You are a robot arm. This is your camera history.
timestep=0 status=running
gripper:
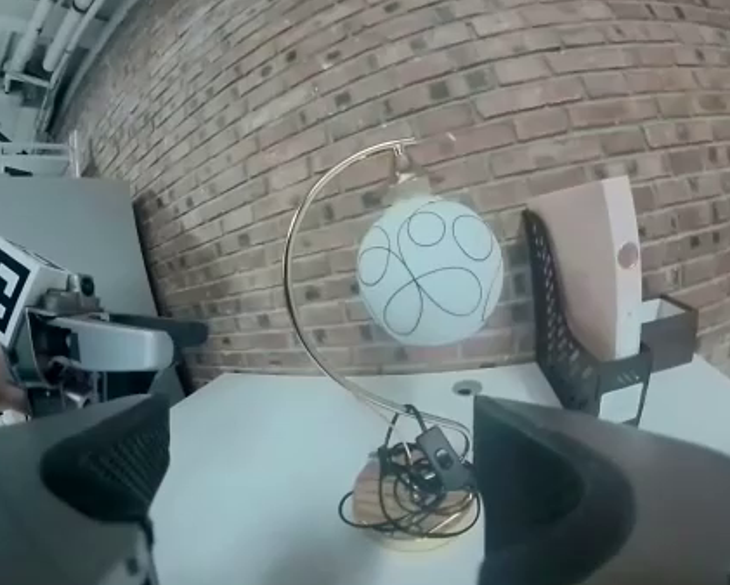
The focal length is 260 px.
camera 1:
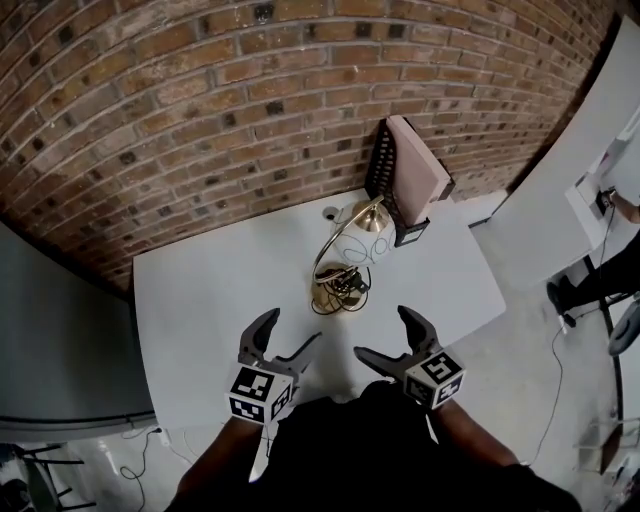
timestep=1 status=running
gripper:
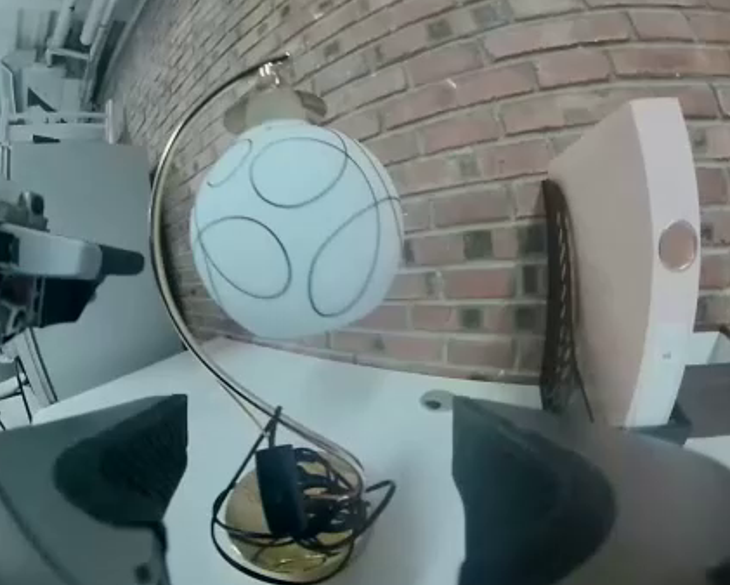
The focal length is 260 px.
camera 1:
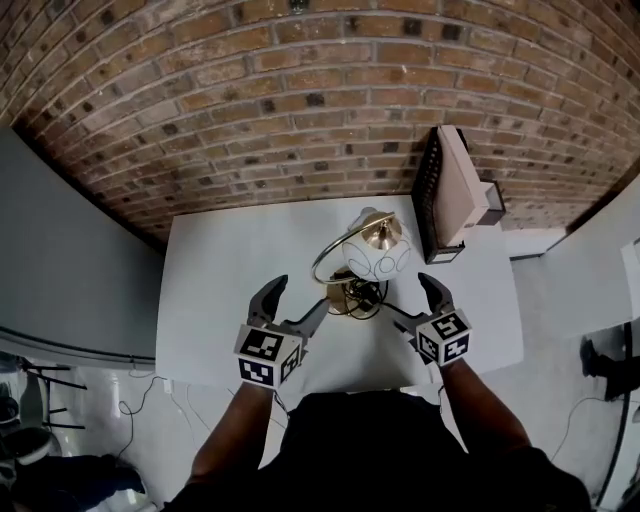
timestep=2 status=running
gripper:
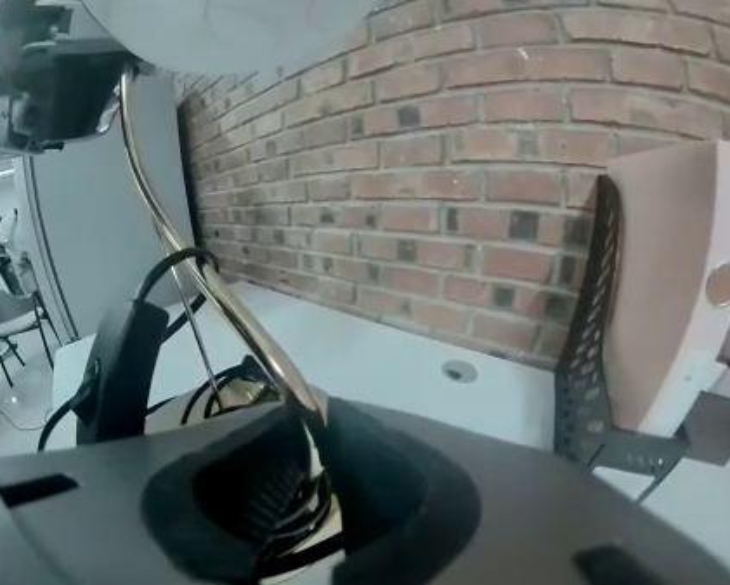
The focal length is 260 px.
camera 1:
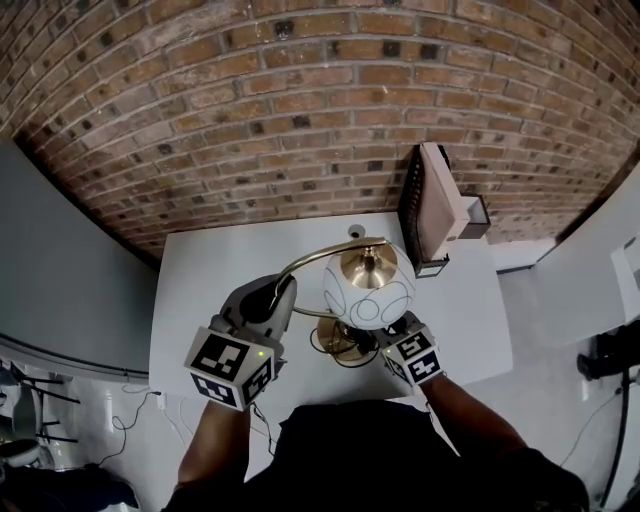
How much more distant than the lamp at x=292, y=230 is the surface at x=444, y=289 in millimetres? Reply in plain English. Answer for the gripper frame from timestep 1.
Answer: 330 mm behind.
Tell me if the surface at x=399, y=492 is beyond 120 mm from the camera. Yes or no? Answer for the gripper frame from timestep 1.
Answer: Yes.
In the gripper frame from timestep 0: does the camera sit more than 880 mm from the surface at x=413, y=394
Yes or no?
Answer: No.
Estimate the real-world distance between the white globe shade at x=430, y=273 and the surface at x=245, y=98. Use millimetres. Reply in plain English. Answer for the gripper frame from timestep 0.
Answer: Approximately 700 mm.
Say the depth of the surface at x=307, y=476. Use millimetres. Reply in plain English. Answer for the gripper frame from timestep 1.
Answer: About 228 mm from the camera.
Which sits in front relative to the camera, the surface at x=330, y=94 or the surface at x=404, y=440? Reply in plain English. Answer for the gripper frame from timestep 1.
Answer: The surface at x=404, y=440, it seems.
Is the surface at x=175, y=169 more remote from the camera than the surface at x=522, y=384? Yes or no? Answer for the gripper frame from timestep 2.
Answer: Yes.
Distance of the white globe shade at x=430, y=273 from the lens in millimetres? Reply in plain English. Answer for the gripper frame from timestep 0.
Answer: It's about 186 mm away.
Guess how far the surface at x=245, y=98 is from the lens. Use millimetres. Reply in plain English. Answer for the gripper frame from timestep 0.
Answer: 535 mm from the camera.
